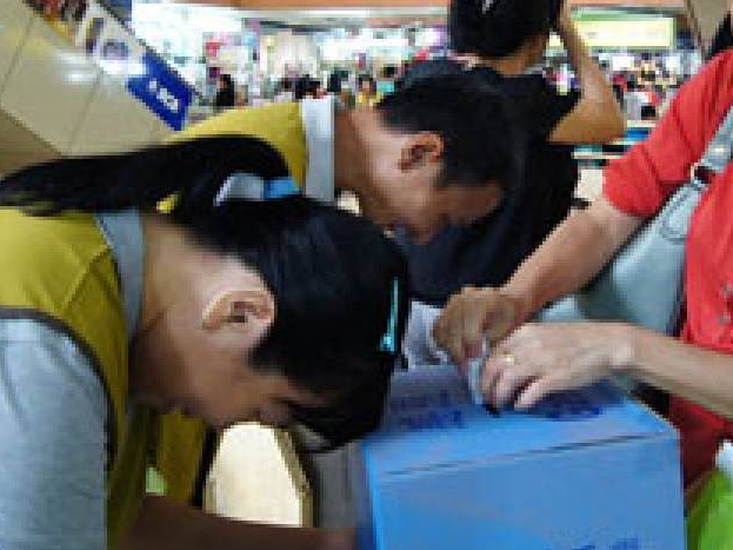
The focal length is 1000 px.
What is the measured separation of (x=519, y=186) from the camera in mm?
1978

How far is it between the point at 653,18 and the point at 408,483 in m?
11.4

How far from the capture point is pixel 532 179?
6.89ft

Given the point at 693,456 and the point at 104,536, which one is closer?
the point at 104,536

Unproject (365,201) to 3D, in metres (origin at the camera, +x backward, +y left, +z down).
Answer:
(-1.78, 0.00, -0.13)

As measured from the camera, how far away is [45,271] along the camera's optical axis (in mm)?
815

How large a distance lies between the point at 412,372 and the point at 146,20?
11593mm

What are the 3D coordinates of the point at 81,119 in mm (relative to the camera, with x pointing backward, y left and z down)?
(-8258, 2257, -1252)

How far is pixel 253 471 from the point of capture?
2338 mm

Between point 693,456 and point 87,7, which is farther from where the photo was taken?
point 87,7

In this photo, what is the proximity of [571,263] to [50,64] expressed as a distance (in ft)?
23.9

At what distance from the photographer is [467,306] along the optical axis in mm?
1204

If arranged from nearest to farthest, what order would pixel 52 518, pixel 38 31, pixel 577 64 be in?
pixel 52 518 → pixel 577 64 → pixel 38 31

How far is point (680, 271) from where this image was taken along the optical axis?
1209mm

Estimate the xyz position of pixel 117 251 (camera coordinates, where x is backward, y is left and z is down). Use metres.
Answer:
(-0.89, 0.21, -0.02)

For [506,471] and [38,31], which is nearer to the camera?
[506,471]

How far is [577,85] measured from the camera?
8.46 feet

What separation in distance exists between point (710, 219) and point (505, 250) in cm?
92

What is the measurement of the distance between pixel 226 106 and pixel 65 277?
10275 mm

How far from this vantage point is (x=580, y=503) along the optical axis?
0.84 meters

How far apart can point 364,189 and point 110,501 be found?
85 cm

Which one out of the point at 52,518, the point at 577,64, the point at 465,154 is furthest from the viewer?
the point at 577,64

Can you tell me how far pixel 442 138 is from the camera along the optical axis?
5.59ft
